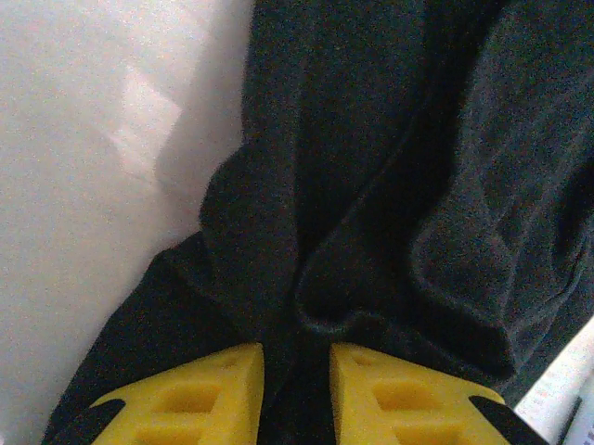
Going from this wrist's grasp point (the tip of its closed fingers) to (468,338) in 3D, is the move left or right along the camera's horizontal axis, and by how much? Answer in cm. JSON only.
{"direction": "right", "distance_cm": 5.0}

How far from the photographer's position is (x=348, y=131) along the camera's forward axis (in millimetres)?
85

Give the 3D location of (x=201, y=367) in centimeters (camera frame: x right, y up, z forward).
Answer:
(-1.8, -3.0, 7.5)

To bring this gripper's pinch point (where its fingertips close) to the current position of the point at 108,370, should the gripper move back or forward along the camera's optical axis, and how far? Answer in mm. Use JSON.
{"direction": "back", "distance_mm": 21}

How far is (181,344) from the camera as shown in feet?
0.251

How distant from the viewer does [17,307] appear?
6.1cm

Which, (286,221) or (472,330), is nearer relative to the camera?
(286,221)

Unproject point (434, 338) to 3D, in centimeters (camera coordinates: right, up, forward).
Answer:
(4.2, -3.3, 10.5)

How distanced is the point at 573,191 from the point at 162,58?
16.9 cm

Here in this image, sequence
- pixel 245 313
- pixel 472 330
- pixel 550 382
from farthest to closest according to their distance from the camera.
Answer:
pixel 550 382 → pixel 472 330 → pixel 245 313

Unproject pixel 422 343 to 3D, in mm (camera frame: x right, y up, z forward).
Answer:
(37, -33, 101)

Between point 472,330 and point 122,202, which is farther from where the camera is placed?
point 472,330

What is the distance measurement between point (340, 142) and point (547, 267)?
5.31 inches

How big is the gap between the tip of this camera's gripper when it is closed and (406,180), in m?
0.055

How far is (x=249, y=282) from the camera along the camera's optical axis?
79 millimetres

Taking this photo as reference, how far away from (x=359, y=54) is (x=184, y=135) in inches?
1.67

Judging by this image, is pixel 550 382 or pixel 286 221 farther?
pixel 550 382

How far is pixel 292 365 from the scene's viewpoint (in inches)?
3.52

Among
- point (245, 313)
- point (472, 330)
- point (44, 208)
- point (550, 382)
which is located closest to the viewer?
point (44, 208)

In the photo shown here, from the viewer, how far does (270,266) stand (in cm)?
8.0

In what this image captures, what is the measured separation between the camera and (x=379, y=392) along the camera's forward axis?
6.9 cm

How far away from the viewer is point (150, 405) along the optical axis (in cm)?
6.2

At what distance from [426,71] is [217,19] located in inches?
2.12

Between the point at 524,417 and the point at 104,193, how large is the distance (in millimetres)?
322

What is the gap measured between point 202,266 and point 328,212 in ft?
0.105

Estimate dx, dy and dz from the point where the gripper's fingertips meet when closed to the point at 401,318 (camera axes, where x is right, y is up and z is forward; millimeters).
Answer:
(30, 8, 10)

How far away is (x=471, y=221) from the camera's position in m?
0.103
